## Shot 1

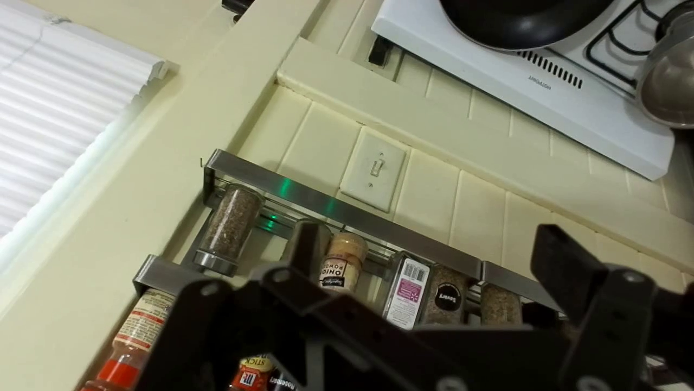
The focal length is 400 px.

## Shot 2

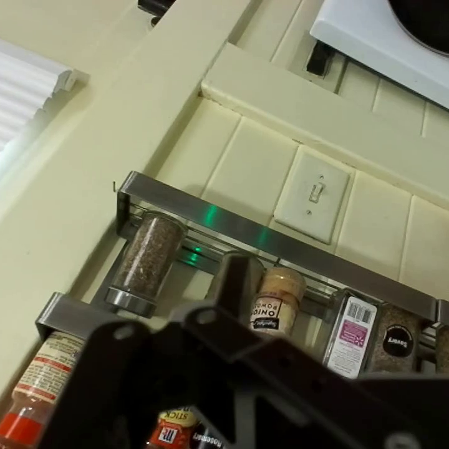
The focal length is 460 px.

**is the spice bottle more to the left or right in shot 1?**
left

